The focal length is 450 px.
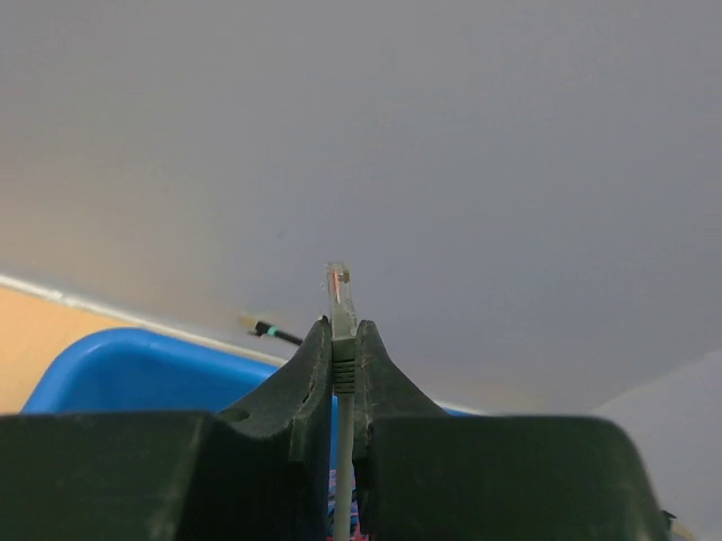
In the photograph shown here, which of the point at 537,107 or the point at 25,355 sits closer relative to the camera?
the point at 537,107

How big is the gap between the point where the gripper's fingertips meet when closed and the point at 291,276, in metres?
0.22

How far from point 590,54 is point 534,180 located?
76 millimetres

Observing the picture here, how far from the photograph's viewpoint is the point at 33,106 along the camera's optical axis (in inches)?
10.55

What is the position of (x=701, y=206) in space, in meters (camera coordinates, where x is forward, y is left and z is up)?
(0.275, -0.211, 0.042)

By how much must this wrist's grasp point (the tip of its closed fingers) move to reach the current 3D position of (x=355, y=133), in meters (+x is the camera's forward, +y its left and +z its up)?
(0.111, -0.001, 0.101)

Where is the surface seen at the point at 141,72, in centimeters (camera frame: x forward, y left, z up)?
(24.5, 12.3, 11.2)

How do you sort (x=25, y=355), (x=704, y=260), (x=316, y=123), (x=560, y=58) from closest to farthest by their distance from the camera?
(x=560, y=58) → (x=316, y=123) → (x=704, y=260) → (x=25, y=355)

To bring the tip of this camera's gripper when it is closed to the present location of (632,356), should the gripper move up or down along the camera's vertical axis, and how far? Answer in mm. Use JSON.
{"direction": "down", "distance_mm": 56}

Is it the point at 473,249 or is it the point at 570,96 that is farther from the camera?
the point at 473,249

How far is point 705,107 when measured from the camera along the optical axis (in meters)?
0.23

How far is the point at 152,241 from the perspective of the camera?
35.0 cm

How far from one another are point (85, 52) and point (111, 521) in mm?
284

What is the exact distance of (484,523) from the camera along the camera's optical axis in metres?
0.03

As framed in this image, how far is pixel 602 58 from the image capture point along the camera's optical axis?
0.22 metres

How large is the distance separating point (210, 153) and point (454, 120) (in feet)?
0.50

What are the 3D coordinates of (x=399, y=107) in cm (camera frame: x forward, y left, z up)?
(24.5, -2.0, 9.2)

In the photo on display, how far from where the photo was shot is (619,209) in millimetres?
282

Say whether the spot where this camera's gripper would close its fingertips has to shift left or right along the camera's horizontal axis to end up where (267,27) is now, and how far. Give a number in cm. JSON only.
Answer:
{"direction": "left", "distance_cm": 4.2}

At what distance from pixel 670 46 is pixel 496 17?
3.33 inches

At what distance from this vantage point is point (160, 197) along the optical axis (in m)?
0.31

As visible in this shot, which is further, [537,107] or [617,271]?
[617,271]

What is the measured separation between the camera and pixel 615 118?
238 millimetres

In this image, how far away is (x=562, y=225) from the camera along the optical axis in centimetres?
29.7

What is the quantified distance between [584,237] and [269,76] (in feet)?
0.74

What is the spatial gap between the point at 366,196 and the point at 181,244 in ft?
0.52

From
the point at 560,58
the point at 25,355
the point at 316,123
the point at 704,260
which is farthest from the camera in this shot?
the point at 25,355
